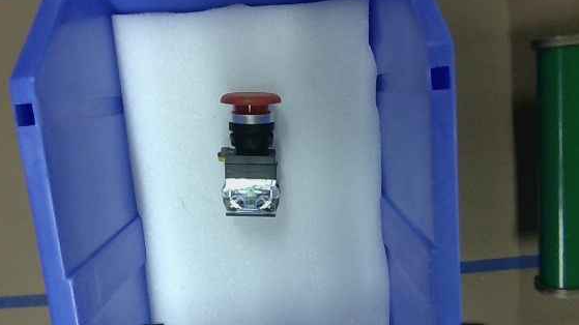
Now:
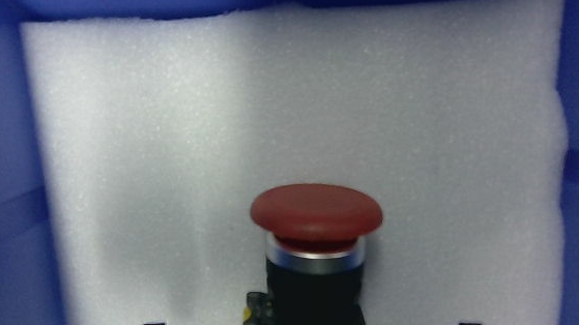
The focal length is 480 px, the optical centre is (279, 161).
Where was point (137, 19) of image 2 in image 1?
[167, 12]
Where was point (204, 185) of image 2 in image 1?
[200, 94]
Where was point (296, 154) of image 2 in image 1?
[245, 78]
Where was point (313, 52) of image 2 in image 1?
[251, 27]
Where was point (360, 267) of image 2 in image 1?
[271, 124]
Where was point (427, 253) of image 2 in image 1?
[311, 128]
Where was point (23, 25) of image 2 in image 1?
[113, 16]
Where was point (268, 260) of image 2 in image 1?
[229, 123]
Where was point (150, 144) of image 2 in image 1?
[173, 74]
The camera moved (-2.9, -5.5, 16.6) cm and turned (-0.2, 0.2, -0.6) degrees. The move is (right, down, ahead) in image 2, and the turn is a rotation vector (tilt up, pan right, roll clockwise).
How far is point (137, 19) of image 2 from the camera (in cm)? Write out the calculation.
In image 1: (167, 12)
Lens distortion: small
Corrected for the turn = (167, 12) rotated by (0.2, -0.2, 0.6) degrees = (167, 9)
Shift in x = 167 - 137 = 30 px
Pixels from centre = 167 - 279 = -112 px
Depth = (focal length * move right - pixels from centre * move ahead) / shift = (480 * (-2.9) - (-112) * 16.6) / 30 = (-1392 - (-1859.2)) / 30 = 467.2 / 30 = 15.6 cm
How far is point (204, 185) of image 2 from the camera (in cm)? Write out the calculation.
In image 1: (200, 94)
Lens distortion: small
Corrected for the turn = (200, 94) rotated by (0.2, -0.2, 0.6) degrees = (199, 91)
Shift in y = 91 - 185 = -94 px
Pixels from centre = 91 - 161 = -70 px
Depth = (focal length * move down - pixels from centre * move ahead) / shift = (480 * (-5.5) - (-70) * 16.6) / (-94) = (-2640 - (-1162)) / (-94) = -1478 / (-94) = 15.7 cm
